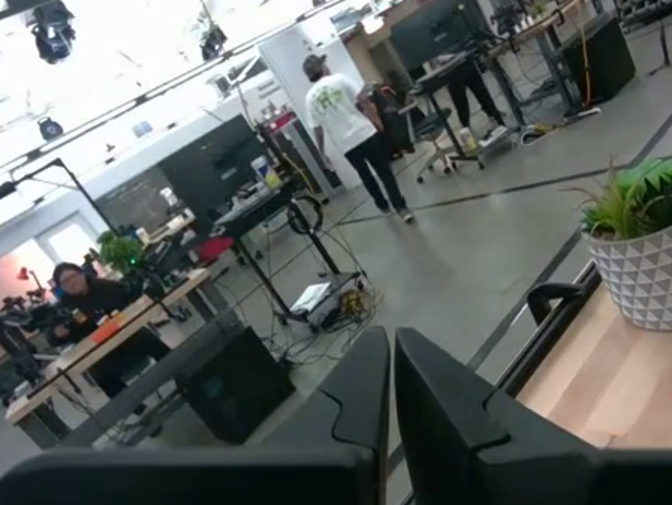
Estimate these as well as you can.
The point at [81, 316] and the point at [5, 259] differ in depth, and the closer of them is the point at [81, 316].
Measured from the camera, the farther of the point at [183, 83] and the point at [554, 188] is the point at [183, 83].
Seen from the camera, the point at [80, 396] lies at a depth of 2.60 metres.
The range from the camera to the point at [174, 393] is 3.02 metres.
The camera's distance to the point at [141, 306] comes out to 2.68 metres.
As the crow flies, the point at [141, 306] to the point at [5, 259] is 2.18 metres.
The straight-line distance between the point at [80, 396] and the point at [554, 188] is 3.22 metres.
